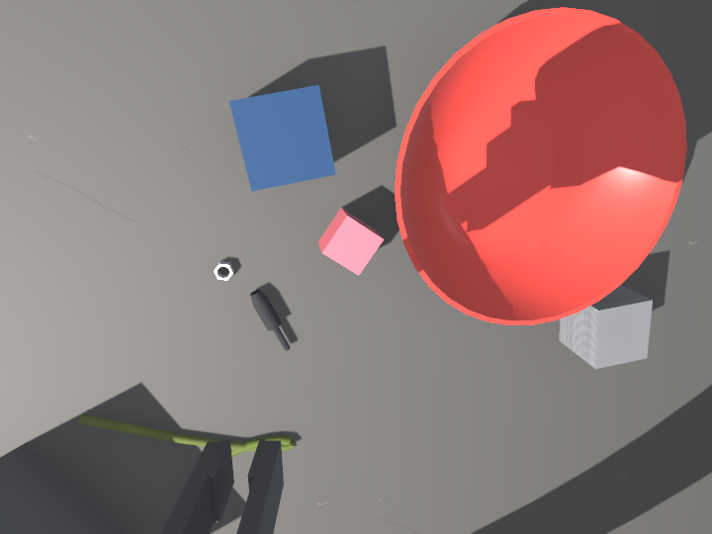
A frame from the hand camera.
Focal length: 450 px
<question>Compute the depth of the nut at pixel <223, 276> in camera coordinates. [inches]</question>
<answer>About 10.5 in</answer>
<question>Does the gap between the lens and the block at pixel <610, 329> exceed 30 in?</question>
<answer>No</answer>
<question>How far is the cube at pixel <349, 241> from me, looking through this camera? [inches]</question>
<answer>About 9.8 in</answer>
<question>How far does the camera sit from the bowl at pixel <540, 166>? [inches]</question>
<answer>About 10.8 in</answer>
